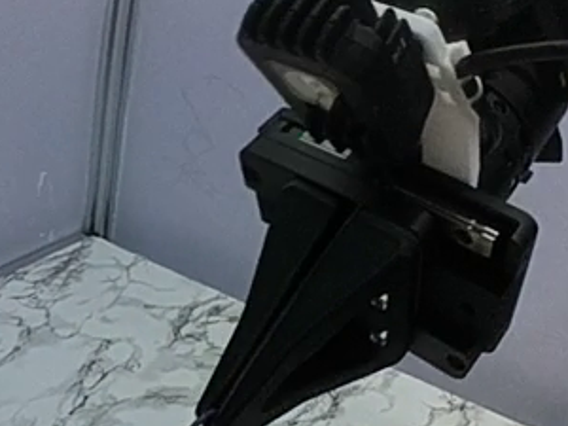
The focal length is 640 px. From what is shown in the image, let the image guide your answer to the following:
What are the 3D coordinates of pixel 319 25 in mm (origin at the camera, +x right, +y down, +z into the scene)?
(8, -41, 135)

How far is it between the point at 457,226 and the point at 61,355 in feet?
1.684

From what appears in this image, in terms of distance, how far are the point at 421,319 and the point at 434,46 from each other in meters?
0.099

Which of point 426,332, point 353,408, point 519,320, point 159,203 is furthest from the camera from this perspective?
point 159,203

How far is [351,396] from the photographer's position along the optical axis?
2.096 ft

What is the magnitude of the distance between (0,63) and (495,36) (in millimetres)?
577

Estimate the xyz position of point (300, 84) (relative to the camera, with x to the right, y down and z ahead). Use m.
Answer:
(0.004, -0.033, 0.162)

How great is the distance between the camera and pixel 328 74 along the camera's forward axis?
0.144 metres

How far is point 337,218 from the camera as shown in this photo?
0.644 feet

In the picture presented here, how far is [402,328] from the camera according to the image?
0.688ft

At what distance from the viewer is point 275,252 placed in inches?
7.65

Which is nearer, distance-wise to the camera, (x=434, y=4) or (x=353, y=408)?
(x=434, y=4)

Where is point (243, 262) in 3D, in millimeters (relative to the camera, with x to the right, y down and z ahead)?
(-53, 64, 829)

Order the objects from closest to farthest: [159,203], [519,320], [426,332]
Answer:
[426,332] < [519,320] < [159,203]

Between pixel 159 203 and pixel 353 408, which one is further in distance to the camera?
pixel 159 203

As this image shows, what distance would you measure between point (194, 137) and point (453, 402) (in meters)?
0.453

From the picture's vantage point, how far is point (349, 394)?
2.107ft

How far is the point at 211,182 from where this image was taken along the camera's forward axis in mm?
820

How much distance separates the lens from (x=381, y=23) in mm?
133

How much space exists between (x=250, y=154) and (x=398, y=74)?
83mm

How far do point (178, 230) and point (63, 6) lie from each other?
334 mm

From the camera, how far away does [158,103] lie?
0.825 meters

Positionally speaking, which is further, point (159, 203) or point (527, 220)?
point (159, 203)
